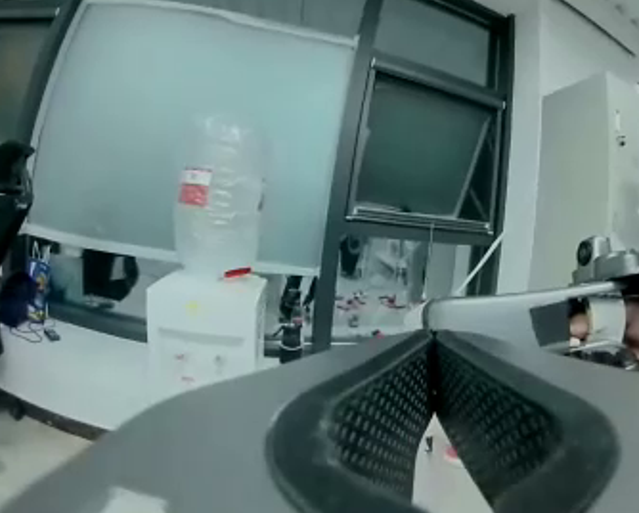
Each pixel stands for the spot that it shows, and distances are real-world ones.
- dist pixel 263,186 to pixel 228,244: 0.6 ft
- pixel 234,136 distance from pixel 349,129: 2.1 ft
- estimated 3D distance, pixel 354,201 to pixel 427,35: 3.7 ft
- viewer distance to pixel 234,136: 2.5 ft
- farther target (pixel 228,244, pixel 349,129): pixel 349,129
- pixel 368,111 depth from viewpoint: 4.4 ft
- estimated depth of pixel 263,186: 2.9 ft
